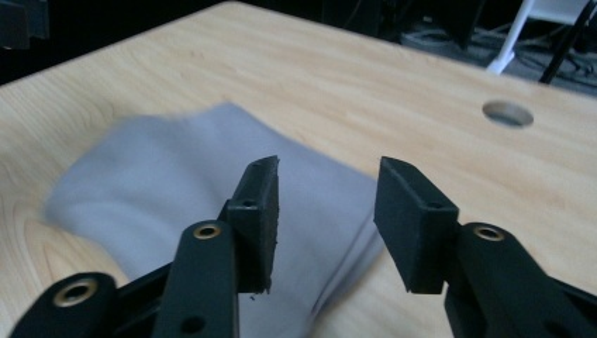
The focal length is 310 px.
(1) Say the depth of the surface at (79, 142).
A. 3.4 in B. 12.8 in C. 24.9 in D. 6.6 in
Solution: B
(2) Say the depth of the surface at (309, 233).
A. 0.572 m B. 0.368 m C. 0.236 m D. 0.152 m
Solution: C
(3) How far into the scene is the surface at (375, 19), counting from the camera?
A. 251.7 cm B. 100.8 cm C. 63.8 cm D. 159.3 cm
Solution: D
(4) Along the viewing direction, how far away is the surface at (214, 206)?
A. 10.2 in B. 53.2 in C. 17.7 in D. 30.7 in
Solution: A
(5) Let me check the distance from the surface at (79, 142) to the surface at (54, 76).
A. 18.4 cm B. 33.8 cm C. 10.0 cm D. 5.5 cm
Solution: A
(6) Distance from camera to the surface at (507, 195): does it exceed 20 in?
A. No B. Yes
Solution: A
